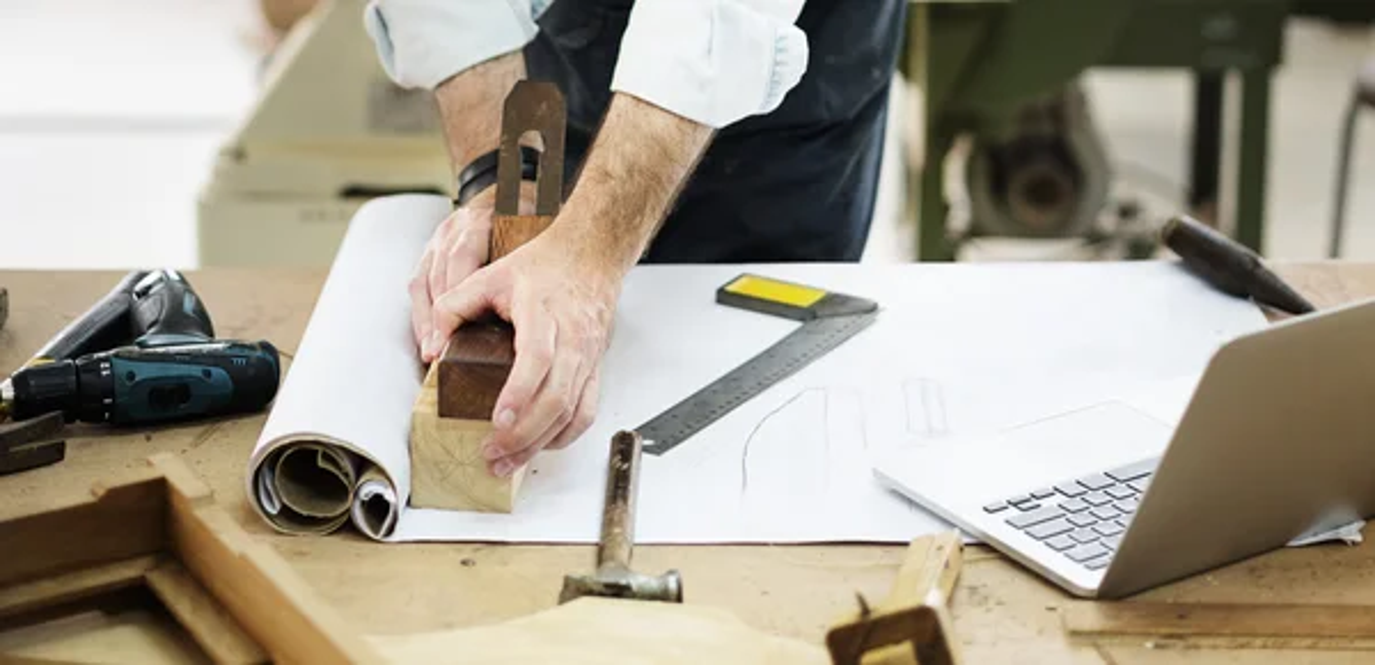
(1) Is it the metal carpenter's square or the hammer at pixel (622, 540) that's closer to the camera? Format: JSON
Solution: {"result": "hammer"}
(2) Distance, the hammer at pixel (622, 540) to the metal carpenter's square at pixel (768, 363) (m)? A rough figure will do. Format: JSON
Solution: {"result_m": 0.4}
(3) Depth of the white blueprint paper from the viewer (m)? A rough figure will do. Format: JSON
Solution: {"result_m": 2.2}
